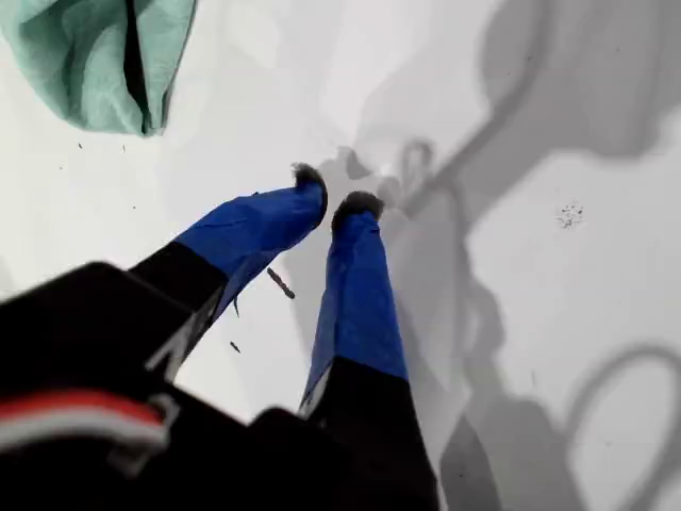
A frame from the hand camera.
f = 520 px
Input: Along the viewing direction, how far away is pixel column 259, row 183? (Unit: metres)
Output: It's roughly 0.213 metres from the lens.
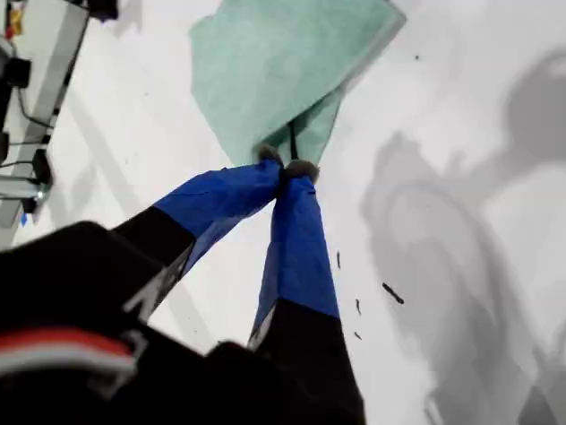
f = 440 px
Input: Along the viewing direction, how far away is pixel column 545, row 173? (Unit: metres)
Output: It's roughly 0.220 metres from the lens.
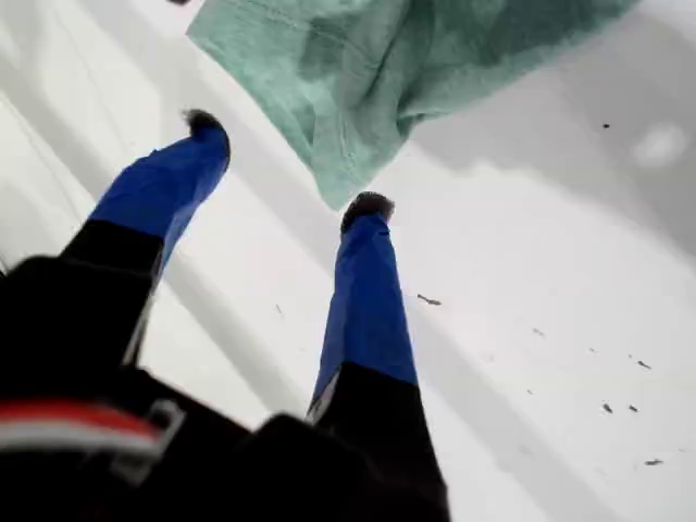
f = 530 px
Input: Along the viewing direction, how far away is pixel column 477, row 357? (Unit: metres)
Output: It's roughly 0.220 metres from the lens.
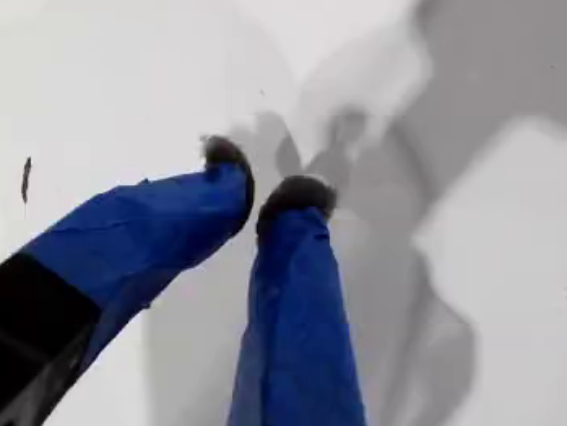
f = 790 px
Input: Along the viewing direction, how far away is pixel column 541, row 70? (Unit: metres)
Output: It's roughly 0.171 metres from the lens.
